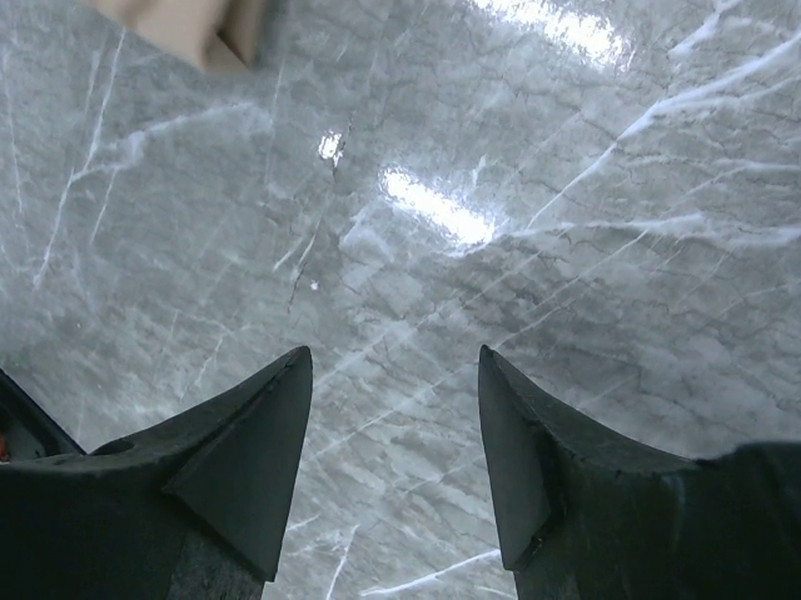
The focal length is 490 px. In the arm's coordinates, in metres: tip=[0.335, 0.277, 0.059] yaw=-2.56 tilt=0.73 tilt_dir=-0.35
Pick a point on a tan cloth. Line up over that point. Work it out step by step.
Tan cloth: pixel (213, 34)
Spot straight below the gripper: (453, 314)
Error right in the image: about -0.089 m
Error up in the image: about 0.101 m
Image right, in the arm's axes = (cos(yaw), sin(yaw)) = (cos(-2.56), sin(-2.56)) = (-0.836, -0.549)
Image up, in the arm's axes = (-sin(yaw), cos(yaw)) = (0.549, -0.836)
Move = error right * image right + error up * image up = -0.089 * (-0.836, -0.549) + 0.101 * (0.549, -0.836) = (0.130, -0.036) m
Target = tip + move = (0.335, 0.277) + (0.130, -0.036) = (0.465, 0.241) m
Distance to move = sqrt(0.130^2 + (-0.036)^2) = 0.135 m
Lined up before the move (within 0.02 m)? 0.135 >= 0.02, so no
